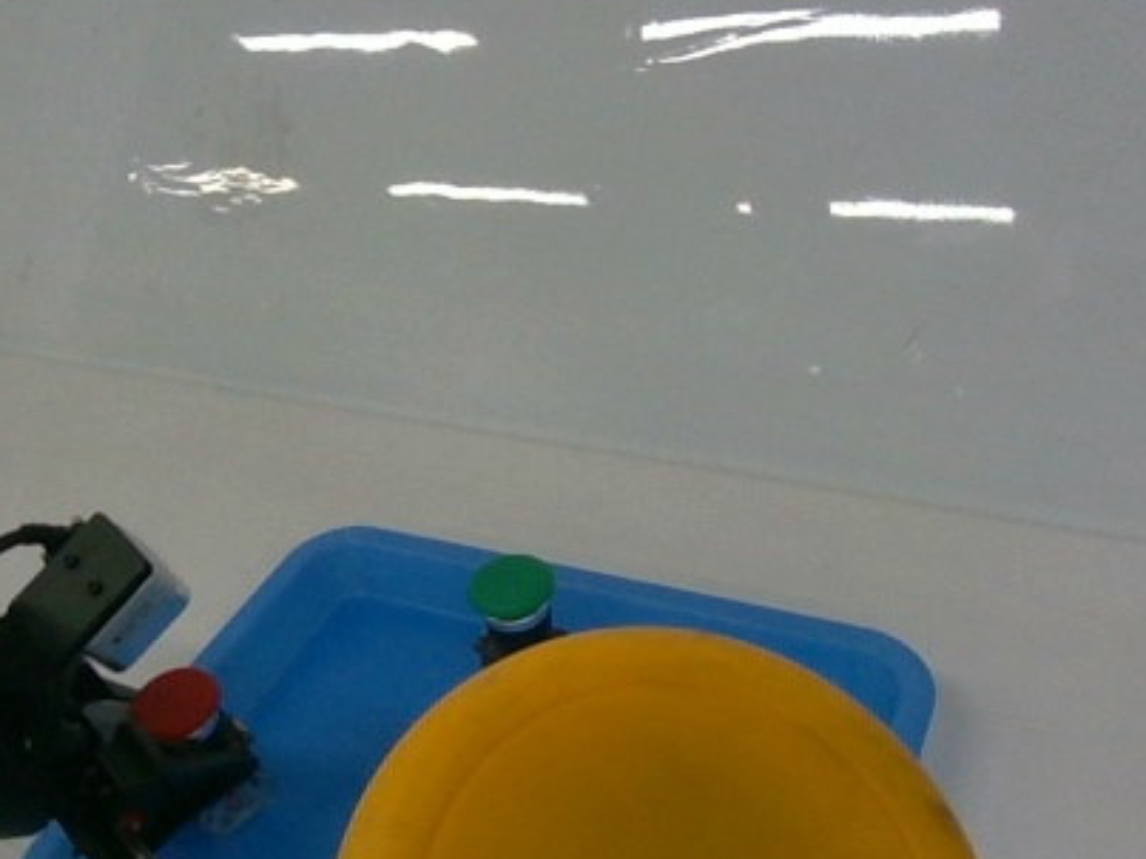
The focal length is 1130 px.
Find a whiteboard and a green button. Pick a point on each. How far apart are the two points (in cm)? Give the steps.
Whiteboard: pixel (931, 180), depth ≈ 55.8 cm
Green button: pixel (513, 590), depth ≈ 48.0 cm
Offset across the image ≈ 29.3 cm
Depth offset = 55.8 − 48.0 = 7.8 cm
Total distance = √(offset across the image² + depth offset²) = √(29.3² + 7.8²) = 30.3 cm
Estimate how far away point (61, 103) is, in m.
0.839
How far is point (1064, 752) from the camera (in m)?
0.464
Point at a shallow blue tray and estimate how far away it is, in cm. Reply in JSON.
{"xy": [356, 635], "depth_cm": 59.1}
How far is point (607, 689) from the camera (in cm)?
6.9
